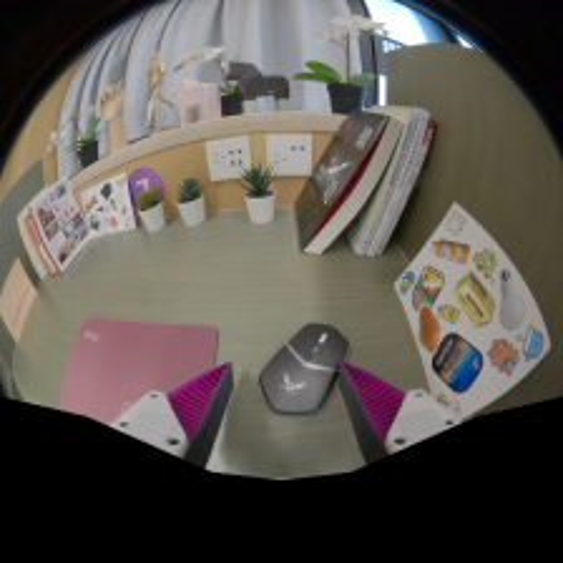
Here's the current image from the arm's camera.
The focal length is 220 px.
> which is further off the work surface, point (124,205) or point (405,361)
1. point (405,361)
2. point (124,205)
2.
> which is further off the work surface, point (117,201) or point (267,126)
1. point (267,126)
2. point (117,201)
1.
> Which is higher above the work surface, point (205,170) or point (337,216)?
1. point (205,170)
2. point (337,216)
1.
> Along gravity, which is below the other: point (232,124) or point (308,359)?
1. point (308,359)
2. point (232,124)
1.
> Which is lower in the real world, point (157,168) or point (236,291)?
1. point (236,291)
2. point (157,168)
1.
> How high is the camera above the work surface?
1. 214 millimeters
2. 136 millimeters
1.
